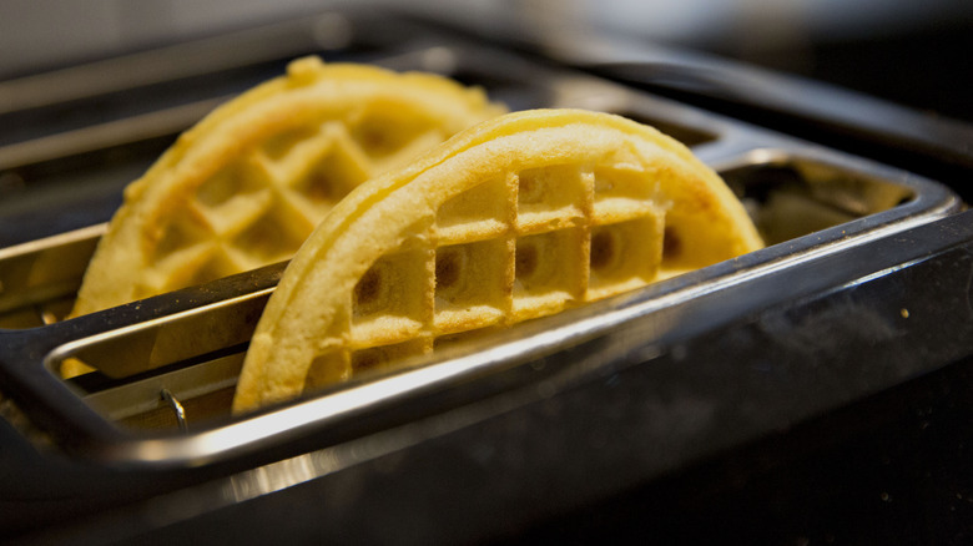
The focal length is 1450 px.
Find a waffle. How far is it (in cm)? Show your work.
Position in the image: (488, 244)
Endpoints: (256, 330), (705, 166)
Size in pixels = √((705 - 256)² + (330 - 166)²) = 478 px
True size ≈ 9.0 cm
Depth = focal length × true size / size in pixels = 1450 × 9.0 / 478 = 27.3 cm
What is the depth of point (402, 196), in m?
0.257
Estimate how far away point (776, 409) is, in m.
0.253
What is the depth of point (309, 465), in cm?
22.3
